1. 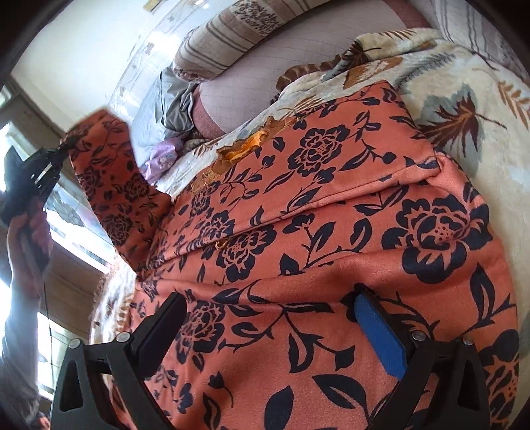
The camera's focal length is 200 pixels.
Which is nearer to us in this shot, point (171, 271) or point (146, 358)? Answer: point (146, 358)
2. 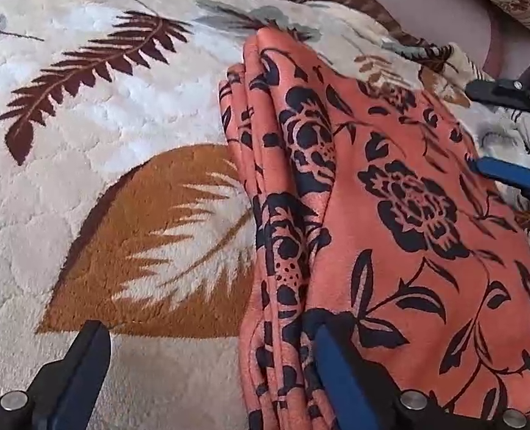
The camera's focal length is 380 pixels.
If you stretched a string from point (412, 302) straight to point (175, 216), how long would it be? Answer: 11.1 centimetres
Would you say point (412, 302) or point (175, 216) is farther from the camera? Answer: point (175, 216)
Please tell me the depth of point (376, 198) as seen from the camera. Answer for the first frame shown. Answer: 13.1 centimetres
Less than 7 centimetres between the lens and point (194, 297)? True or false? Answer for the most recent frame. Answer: false
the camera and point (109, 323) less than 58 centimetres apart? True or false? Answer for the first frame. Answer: true
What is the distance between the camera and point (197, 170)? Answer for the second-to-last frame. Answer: 48.3 centimetres
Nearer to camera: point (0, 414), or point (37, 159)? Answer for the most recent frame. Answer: point (0, 414)
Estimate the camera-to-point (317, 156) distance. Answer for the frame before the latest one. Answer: 19.1 centimetres
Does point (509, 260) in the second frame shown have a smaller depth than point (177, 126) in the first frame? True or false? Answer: true
